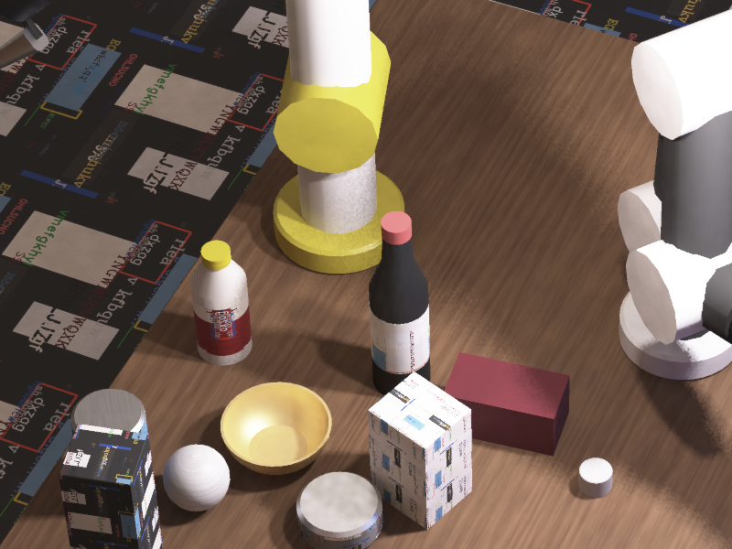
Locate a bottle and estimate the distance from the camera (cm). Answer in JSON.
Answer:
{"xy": [398, 308], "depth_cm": 310.8}

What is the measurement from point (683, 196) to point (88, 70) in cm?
195.8

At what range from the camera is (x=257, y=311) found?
10.828ft

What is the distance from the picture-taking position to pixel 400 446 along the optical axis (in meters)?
3.029

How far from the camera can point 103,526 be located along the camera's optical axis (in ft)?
9.682

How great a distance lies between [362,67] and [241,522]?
48.1 cm

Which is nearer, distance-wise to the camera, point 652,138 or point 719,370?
point 719,370

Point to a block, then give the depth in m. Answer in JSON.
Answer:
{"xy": [511, 402], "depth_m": 3.125}

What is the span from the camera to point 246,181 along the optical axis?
4.590 meters

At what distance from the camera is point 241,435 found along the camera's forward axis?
3.166 meters

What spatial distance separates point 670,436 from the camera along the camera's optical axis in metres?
3.161

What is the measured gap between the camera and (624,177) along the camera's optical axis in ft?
11.229

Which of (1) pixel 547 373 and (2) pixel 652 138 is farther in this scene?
(2) pixel 652 138

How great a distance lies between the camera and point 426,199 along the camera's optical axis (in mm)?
3409

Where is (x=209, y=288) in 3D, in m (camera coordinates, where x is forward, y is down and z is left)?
(3.174, 0.014, 0.159)

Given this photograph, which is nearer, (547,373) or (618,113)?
(547,373)

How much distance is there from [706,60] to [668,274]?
0.682 ft

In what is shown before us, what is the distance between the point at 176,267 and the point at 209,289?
4.277 feet

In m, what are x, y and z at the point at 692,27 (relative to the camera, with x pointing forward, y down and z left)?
(2.948, -0.234, -0.309)
